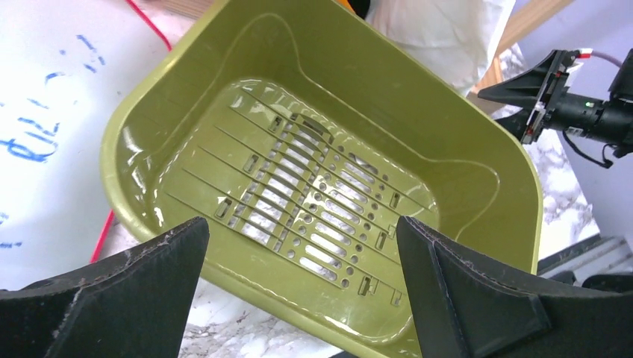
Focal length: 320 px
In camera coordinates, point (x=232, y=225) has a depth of 357 mm.
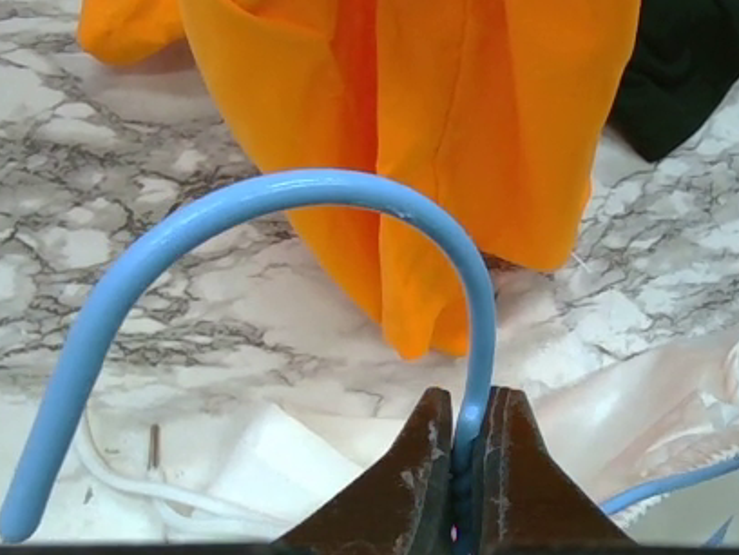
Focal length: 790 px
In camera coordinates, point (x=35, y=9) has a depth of 462 mm.
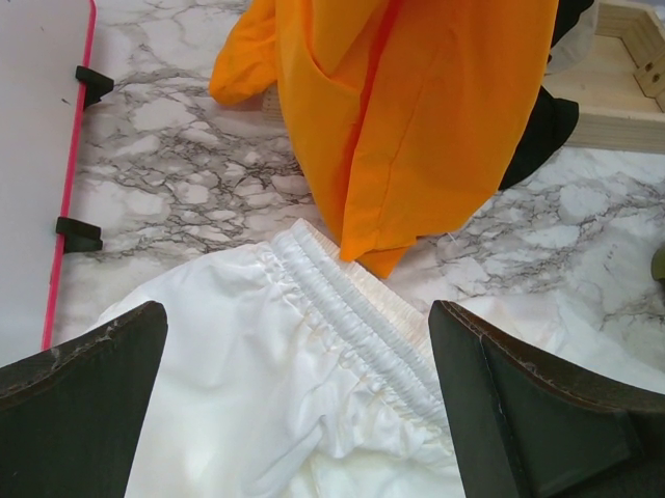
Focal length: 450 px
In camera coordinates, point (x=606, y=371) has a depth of 412 mm.
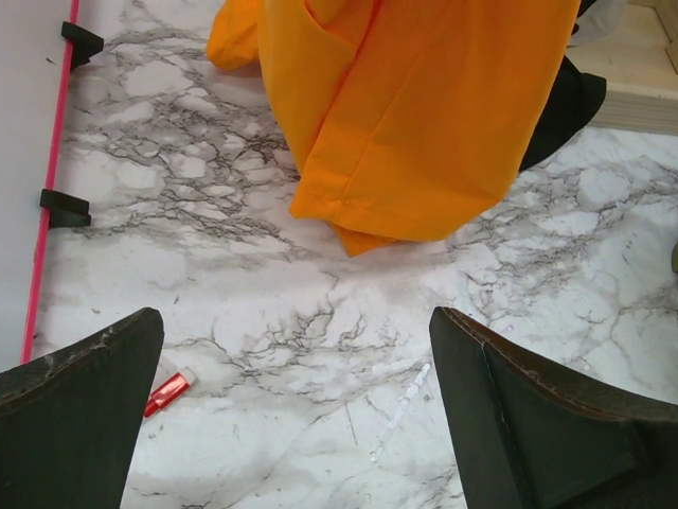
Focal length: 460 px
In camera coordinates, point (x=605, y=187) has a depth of 501 mm.
